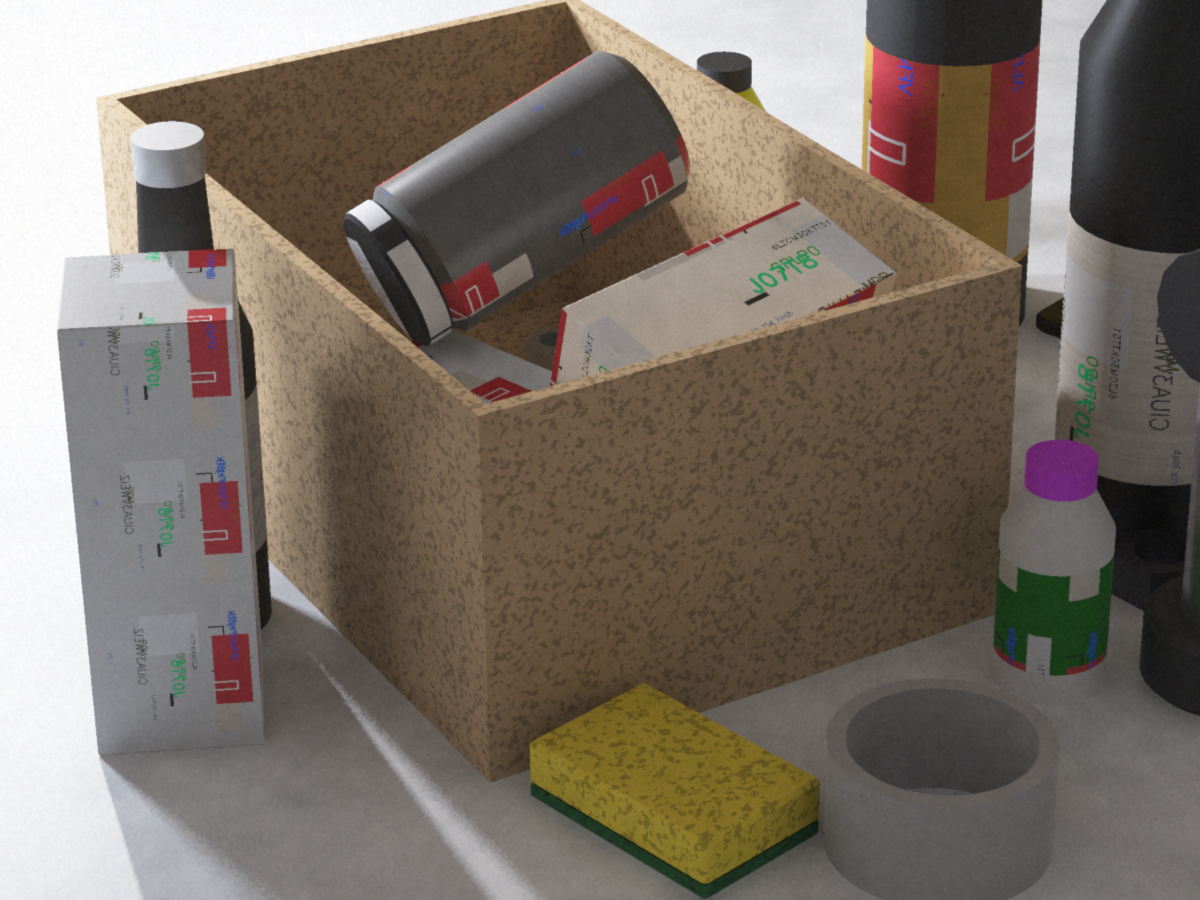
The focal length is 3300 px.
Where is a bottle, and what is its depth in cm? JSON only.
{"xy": [1054, 579], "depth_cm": 137.0}
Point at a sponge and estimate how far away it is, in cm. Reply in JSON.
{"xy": [675, 789], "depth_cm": 130.0}
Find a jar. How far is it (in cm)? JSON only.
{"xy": [519, 197], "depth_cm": 145.1}
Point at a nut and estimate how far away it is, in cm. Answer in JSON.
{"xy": [1147, 563], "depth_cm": 146.3}
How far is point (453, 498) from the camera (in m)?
1.31
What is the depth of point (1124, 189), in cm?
142.6
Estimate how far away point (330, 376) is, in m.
1.39
